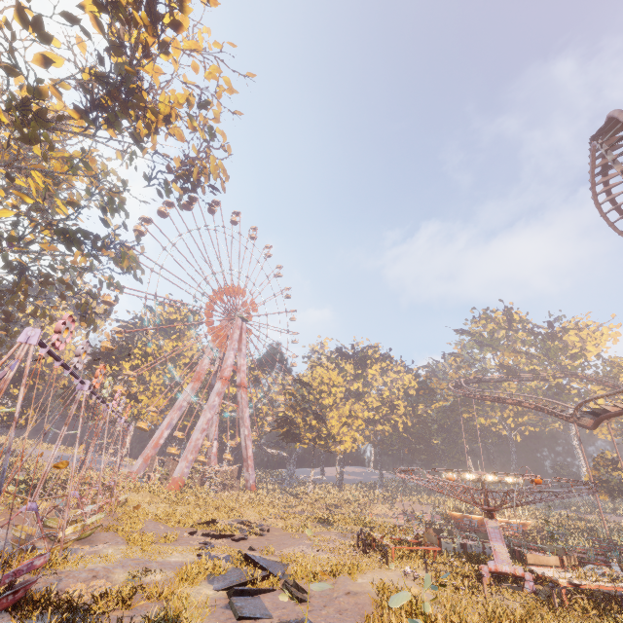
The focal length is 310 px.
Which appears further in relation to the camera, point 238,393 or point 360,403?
point 360,403

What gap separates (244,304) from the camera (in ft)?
190

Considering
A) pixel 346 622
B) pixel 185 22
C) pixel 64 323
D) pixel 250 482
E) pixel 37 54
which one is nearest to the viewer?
pixel 346 622

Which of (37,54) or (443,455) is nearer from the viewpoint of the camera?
(37,54)

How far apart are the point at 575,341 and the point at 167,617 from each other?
254 ft

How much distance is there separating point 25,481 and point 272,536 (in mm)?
26716

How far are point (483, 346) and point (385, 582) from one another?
72659 millimetres

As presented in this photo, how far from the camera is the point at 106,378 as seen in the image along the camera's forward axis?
4622cm

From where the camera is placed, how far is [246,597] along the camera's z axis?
31.2 ft

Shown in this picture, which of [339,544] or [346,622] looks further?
[339,544]

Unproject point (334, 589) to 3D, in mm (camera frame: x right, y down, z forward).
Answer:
(770, 9354, 10484)

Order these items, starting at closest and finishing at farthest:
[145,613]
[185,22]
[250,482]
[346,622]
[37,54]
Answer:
1. [145,613]
2. [346,622]
3. [37,54]
4. [185,22]
5. [250,482]

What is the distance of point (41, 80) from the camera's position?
44.1 feet

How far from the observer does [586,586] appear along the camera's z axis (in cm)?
1077

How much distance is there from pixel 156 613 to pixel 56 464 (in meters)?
4.66

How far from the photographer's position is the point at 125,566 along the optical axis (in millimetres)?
11383

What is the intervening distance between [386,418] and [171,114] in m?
58.9

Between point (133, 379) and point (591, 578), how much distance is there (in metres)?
42.2

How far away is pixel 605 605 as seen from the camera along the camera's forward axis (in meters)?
9.77

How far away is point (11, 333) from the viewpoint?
1203 inches

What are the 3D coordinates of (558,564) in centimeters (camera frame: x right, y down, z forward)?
(1047, 1072, 1322)

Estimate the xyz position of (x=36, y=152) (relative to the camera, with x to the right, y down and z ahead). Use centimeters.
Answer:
(-1705, -987, 1931)

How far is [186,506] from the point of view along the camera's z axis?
1077 inches
